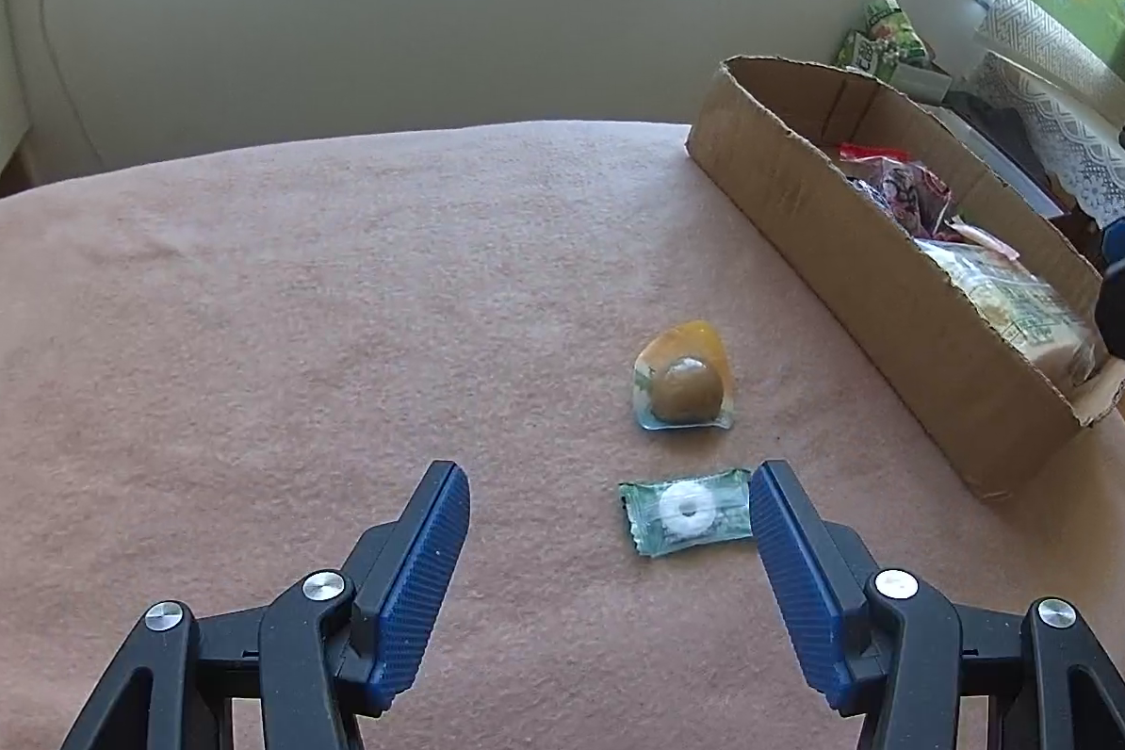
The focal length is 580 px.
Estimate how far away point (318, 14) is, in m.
0.511
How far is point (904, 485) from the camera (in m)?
0.202
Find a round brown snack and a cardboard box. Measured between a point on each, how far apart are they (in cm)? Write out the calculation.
Round brown snack: at (686, 391), depth ≈ 19.7 cm
Cardboard box: at (1000, 420), depth ≈ 18.7 cm
Difference in the image plane ≈ 12.7 cm
Depth difference = 19.7 - 18.7 = 1.0 cm
Distance = √(difference in the image plane² + depth difference²) = √(12.7² + 1.0²) = 12.7 cm
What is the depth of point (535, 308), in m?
0.225
